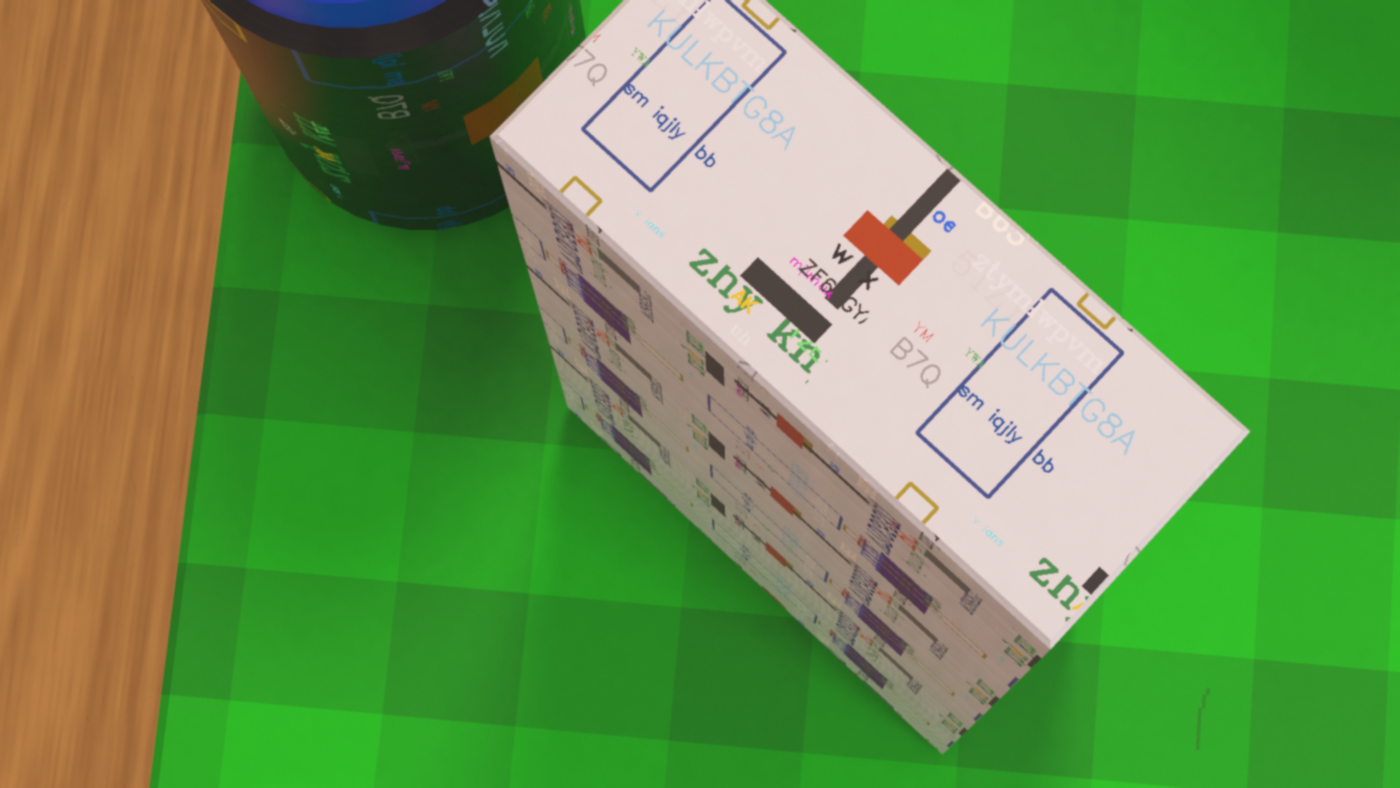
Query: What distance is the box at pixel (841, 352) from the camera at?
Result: 13.7 inches
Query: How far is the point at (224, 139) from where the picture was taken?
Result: 54.6 inches
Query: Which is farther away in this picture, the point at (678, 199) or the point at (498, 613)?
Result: the point at (498, 613)
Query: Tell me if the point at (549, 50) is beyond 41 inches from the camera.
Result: no
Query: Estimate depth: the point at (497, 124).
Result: 19.0 inches
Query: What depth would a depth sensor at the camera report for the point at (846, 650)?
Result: 19.7 inches
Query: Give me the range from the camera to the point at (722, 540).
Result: 20.1 inches
